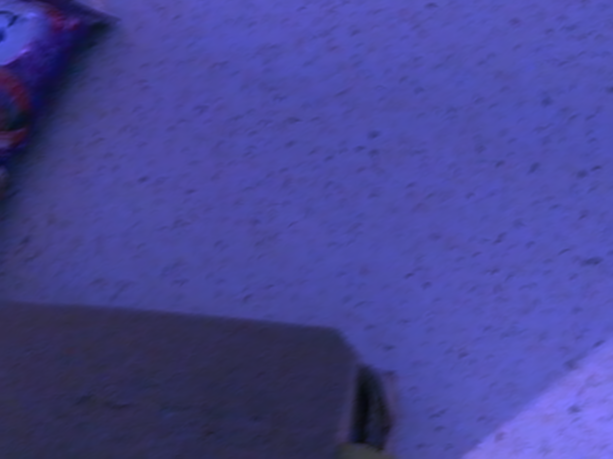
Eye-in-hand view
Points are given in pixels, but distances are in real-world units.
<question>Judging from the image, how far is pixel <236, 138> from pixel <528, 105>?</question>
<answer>Approximately 134 mm.</answer>
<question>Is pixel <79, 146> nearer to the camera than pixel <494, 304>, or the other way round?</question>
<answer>Pixel <494, 304> is in front.</answer>
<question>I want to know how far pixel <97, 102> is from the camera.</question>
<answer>Somewhere near 318 mm.</answer>
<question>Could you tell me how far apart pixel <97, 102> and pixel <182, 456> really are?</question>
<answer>roughly 269 mm</answer>
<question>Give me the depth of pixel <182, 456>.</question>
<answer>Looks like 81 mm.</answer>
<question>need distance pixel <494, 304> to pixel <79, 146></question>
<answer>Looks like 208 mm.</answer>
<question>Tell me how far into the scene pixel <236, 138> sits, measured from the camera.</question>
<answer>Close to 302 mm.</answer>
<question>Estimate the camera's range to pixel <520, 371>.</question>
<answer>It's roughly 257 mm from the lens.</answer>
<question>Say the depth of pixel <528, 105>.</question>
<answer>Around 284 mm.</answer>
